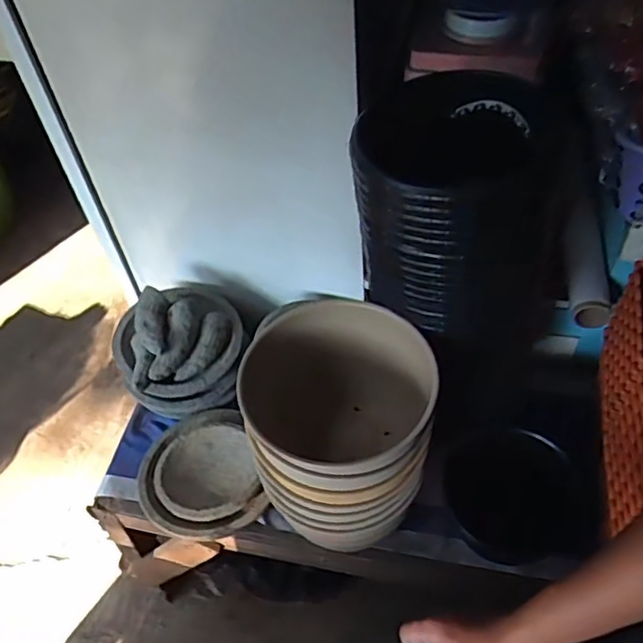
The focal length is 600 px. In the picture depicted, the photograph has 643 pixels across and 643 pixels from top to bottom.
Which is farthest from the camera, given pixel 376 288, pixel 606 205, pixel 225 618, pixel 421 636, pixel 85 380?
pixel 85 380

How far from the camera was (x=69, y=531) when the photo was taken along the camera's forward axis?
4.795ft

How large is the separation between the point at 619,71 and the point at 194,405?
84.3cm

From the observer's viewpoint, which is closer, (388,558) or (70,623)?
(388,558)

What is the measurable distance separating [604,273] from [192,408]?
72.3 centimetres

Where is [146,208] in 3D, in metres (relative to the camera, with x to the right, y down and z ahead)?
(-0.325, -0.209, 1.114)

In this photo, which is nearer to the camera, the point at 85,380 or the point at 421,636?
the point at 421,636

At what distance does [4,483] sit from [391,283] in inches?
50.82

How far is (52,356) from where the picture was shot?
183.2 cm

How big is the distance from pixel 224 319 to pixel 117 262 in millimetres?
282

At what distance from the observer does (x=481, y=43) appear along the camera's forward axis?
34.20 inches

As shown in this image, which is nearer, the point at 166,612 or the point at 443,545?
the point at 443,545

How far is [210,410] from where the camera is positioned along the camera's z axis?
1.083 m

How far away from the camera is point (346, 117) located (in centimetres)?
104.6

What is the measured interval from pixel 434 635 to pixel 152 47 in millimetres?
1046

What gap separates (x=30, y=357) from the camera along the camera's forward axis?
1840mm

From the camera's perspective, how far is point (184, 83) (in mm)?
1163

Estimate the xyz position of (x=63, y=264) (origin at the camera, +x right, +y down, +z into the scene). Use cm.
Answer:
(-85.1, -18.7, 197.5)

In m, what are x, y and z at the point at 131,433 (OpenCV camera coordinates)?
(-0.359, 0.211, 1.134)

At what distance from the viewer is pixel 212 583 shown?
136.1 cm

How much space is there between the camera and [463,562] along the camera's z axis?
921 mm

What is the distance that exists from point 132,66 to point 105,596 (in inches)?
43.89

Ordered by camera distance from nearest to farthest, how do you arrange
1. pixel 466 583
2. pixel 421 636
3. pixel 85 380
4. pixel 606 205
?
pixel 421 636 → pixel 606 205 → pixel 466 583 → pixel 85 380
